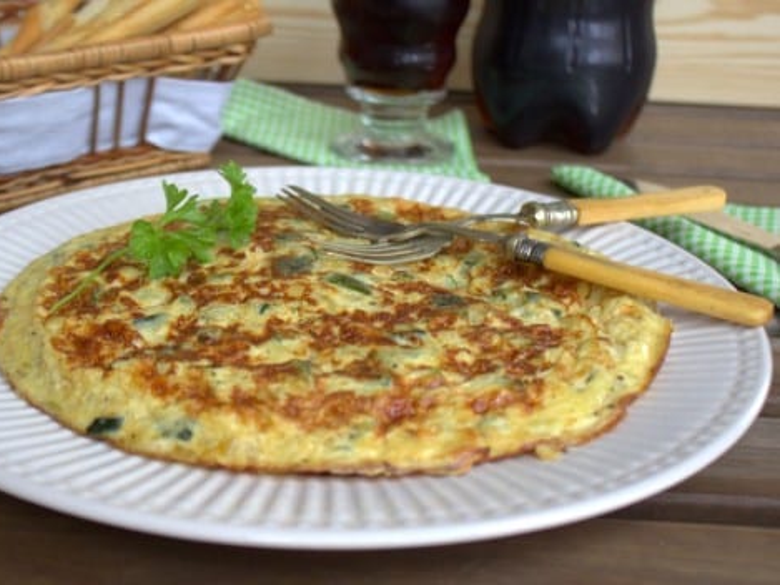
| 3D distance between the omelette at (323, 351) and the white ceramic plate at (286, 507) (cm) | 7.8 |
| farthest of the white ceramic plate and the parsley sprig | parsley sprig |
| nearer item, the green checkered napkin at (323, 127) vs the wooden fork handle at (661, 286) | wooden fork handle |
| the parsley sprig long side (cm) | 8.0 |
